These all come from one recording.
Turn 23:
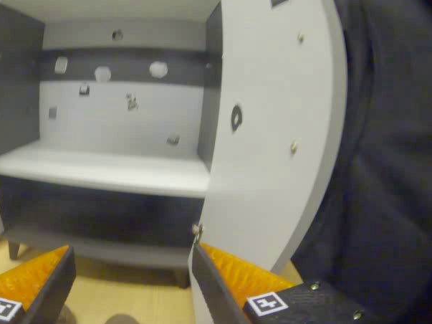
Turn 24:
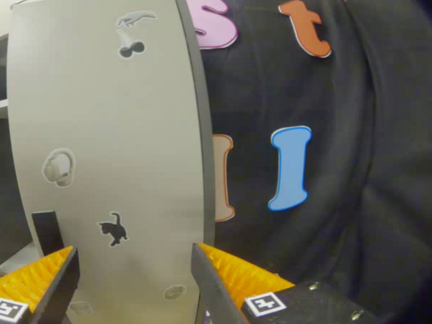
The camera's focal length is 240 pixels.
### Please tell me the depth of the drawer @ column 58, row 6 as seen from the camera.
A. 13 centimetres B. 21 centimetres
B

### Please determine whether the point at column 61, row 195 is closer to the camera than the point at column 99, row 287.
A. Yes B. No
A

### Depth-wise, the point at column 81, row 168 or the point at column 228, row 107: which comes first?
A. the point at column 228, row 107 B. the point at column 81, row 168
B

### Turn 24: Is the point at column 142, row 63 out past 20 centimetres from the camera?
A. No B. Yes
B

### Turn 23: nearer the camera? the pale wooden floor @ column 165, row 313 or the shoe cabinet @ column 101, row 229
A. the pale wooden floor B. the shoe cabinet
A

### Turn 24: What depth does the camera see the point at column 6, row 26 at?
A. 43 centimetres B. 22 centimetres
B

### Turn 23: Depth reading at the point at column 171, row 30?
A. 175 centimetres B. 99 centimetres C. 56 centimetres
C

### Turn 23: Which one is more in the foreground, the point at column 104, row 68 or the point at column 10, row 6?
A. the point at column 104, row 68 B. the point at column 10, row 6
B

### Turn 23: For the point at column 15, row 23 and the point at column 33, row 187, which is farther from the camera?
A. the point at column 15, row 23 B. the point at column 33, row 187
B

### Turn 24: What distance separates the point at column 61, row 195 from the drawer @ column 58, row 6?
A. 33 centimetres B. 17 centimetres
A

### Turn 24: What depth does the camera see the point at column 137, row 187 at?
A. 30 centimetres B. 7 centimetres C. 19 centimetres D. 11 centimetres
A

